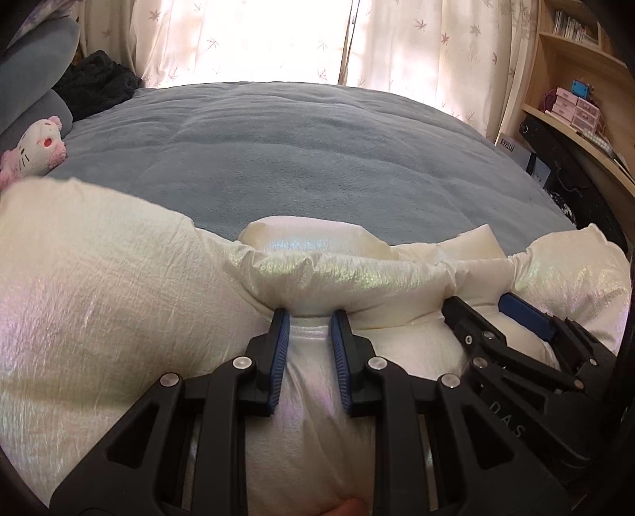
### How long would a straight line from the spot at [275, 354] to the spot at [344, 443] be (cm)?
My estimate is 4.7 centimetres.

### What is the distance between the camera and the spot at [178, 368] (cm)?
Somewhere near 8.0 centimetres.

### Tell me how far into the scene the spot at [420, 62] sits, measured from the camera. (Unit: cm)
The camera is 101.9 centimetres from the spot at [420, 62].

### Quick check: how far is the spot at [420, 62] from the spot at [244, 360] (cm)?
161.4 centimetres or so.

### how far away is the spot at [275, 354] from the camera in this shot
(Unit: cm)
Its depth is about 8.5 centimetres.

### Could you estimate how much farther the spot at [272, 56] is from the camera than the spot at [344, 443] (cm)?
By about 91.5 centimetres.

